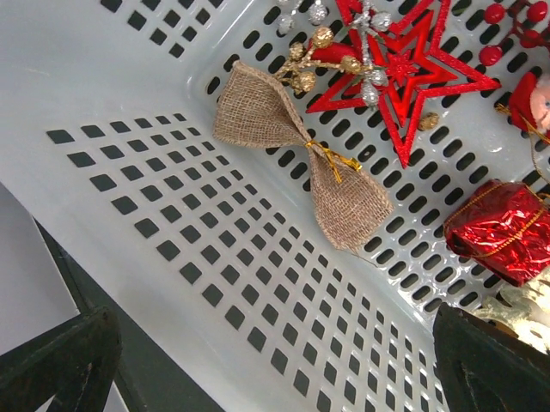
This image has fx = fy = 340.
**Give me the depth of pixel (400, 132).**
~17.7 centimetres.

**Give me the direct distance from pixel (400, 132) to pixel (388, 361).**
~11.4 centimetres.

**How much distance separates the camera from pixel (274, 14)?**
~17.3 centimetres.

